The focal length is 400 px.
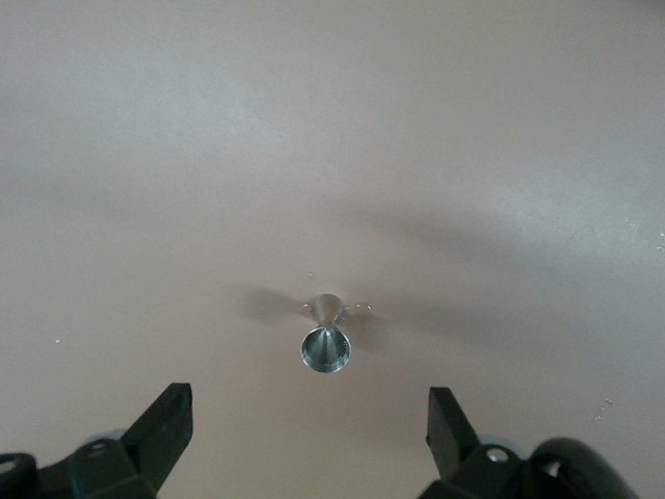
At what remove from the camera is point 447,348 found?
1.683 feet

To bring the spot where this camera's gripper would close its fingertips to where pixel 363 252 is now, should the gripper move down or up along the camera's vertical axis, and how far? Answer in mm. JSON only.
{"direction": "up", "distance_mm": 64}

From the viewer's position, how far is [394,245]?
1.597 ft

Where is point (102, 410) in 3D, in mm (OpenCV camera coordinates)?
(-311, 208, 532)

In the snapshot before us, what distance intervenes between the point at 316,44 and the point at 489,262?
32.4 centimetres

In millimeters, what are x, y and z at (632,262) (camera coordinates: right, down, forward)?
(364, 11, 490)

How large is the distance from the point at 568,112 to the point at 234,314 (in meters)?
0.462

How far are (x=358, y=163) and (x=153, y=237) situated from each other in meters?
0.263

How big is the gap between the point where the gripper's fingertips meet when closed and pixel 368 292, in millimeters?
338

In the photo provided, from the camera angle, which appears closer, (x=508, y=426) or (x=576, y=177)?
(x=576, y=177)

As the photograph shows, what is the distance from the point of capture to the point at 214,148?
0.466 meters

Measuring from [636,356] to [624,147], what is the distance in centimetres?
26.6

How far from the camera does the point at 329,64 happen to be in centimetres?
44.7

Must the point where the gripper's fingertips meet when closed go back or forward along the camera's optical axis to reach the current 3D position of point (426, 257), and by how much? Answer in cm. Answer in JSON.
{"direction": "forward", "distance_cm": 32.5}

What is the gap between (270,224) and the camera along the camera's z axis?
483 millimetres

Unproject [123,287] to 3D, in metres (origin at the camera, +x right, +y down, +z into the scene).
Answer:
(-0.265, 0.042, 0.499)

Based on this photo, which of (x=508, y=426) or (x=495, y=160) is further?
(x=508, y=426)

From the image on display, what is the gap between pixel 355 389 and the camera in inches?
20.66

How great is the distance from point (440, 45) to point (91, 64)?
0.390 metres

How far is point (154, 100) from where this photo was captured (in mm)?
455

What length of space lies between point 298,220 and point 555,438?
449mm

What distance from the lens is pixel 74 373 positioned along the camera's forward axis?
0.523m

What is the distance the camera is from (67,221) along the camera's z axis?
0.483 meters

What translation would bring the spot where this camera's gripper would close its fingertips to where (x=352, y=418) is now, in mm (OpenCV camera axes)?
(33, 156, 369)

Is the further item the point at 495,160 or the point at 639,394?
the point at 639,394
